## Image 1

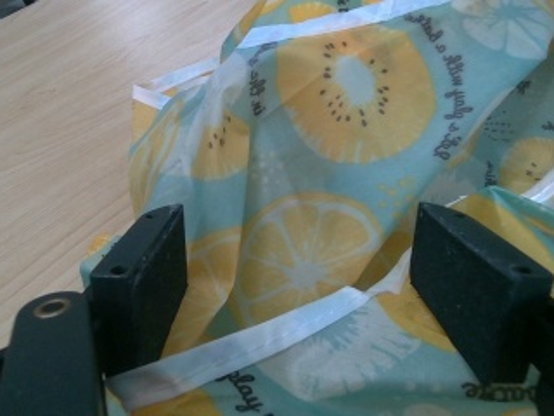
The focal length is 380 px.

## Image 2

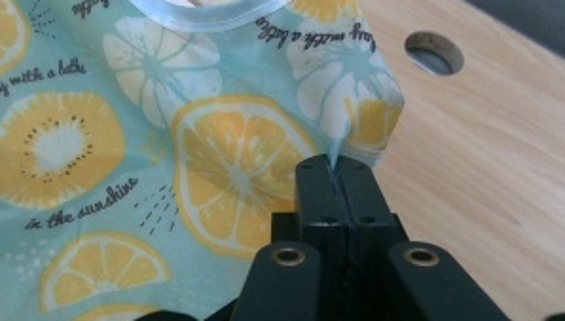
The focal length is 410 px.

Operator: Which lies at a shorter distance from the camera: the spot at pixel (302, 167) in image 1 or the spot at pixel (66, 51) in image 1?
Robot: The spot at pixel (302, 167) in image 1
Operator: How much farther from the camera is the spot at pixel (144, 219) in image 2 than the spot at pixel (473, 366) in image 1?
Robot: 4.4 inches
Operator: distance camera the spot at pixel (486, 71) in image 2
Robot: 12.8 inches
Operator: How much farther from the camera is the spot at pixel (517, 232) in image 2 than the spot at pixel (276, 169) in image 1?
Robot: 5.6 inches
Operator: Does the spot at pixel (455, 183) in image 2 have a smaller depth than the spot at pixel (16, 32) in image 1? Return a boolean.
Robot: True
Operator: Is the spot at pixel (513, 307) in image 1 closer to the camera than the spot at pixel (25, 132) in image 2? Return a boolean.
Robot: True
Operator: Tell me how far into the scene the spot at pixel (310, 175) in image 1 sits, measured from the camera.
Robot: 4.2 inches
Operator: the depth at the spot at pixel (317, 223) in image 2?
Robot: 3.2 inches
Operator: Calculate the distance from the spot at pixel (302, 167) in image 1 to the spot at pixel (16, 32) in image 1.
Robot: 17.1 inches
